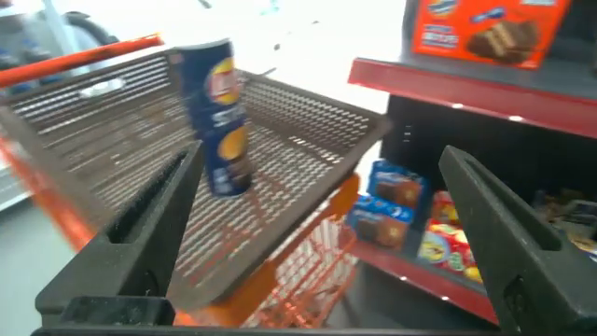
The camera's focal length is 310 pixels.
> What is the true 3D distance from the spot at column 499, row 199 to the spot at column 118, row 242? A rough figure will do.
Around 11 cm.
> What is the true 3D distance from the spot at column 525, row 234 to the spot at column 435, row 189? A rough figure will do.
Around 71 cm.
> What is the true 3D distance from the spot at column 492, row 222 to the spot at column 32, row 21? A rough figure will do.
Around 171 cm.
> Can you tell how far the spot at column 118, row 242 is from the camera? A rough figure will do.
The spot at column 118, row 242 sits about 8 cm away.
